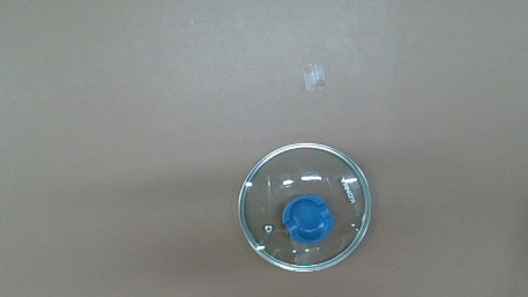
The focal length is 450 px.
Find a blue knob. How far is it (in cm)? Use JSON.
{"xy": [307, 216], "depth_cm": 53.7}
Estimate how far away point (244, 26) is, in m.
0.533
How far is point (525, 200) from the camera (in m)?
0.573
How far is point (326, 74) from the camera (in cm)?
54.4
